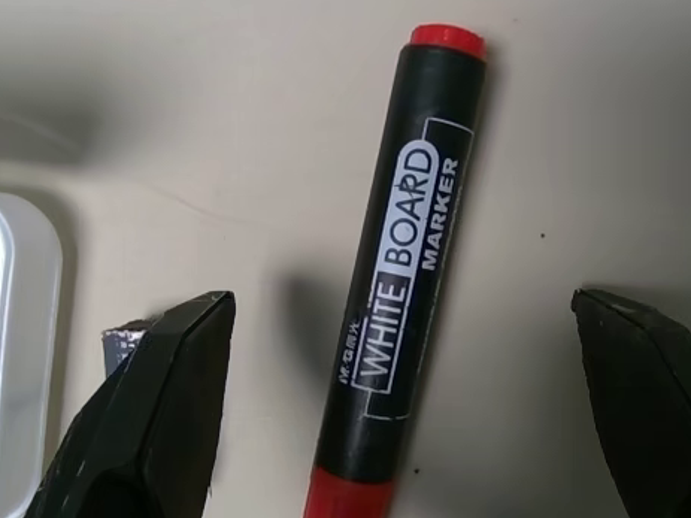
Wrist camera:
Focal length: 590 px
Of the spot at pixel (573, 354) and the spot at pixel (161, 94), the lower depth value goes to the spot at pixel (573, 354).
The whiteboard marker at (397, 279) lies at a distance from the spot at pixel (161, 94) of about 7.7cm.
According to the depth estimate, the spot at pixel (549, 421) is 12.4cm from the camera.
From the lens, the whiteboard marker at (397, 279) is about 11.5cm away.
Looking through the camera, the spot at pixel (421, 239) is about 11.5cm away.
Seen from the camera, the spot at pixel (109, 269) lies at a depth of 14.9cm.
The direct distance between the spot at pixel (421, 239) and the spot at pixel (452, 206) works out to 1.0cm.
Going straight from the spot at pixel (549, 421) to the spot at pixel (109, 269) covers 11.1cm.
